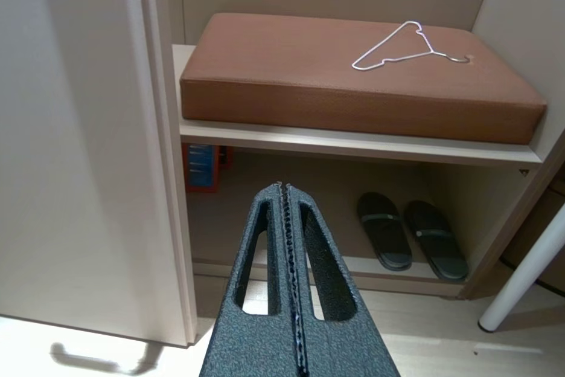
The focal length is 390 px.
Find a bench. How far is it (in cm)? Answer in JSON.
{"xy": [357, 85], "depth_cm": 72.3}
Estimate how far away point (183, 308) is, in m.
0.789
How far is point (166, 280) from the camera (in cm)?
73.3
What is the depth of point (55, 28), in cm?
44.8
